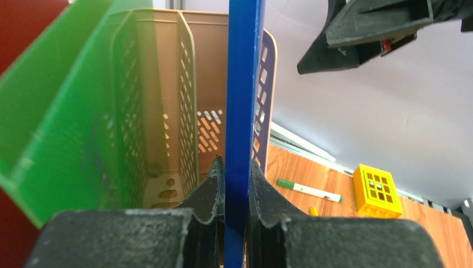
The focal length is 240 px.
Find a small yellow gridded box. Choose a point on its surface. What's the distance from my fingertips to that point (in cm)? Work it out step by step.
Where the fingertips would meet: pixel (238, 164), depth: about 14.9 cm
Small yellow gridded box: pixel (378, 204), depth: about 41.5 cm
Forward = object depth - fingertip depth = 41.5 - 14.9 = 26.6 cm
Right of the fingertips: about 24.0 cm
Down from the fingertips: about 10.0 cm
Total distance = sqrt(forward^2 + right^2 + down^2) = sqrt(26.6^2 + 24.0^2 + 10.0^2) = 37.2 cm
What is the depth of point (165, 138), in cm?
32.4
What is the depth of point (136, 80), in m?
0.24
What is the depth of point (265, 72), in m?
0.23
